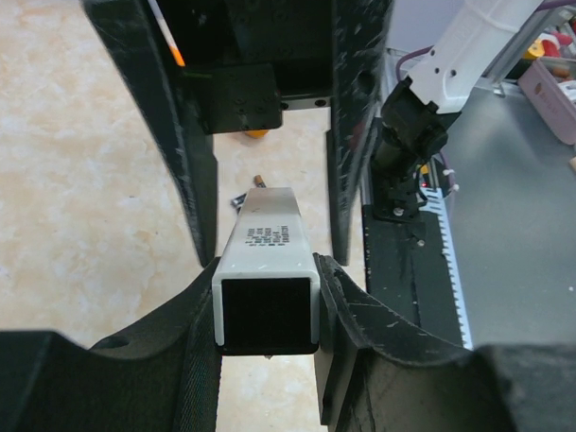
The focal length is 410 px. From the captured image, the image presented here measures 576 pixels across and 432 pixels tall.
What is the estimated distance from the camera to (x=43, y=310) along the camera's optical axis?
40.6cm

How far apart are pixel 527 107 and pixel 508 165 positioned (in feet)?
0.644

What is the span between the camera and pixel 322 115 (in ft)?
2.177

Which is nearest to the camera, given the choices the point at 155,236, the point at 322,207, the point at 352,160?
the point at 352,160

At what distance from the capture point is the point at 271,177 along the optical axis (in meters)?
0.572

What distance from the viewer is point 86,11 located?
0.137 m

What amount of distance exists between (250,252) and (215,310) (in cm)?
2.4

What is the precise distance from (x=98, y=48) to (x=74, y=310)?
0.425 metres

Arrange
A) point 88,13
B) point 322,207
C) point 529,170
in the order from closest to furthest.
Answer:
point 88,13 < point 322,207 < point 529,170

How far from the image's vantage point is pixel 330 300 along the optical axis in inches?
4.15

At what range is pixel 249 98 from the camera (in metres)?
0.198

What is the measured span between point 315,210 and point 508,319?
28.6 cm

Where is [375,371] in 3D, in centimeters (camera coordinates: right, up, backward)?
(1.5, -2.7, -7.3)

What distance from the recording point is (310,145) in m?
0.621

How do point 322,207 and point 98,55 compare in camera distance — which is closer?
point 322,207

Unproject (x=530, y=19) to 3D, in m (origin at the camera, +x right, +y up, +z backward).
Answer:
(0.438, 0.357, -0.745)

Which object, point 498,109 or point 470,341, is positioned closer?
point 470,341

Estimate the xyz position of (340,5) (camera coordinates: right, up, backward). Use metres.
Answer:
(0.017, 0.070, -0.134)

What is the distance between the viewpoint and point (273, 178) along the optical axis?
1.875ft

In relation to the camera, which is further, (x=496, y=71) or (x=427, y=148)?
(x=496, y=71)

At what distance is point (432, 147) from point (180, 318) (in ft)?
1.614

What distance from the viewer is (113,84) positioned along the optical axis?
23.30 inches

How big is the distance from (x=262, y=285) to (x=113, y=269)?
0.388 metres
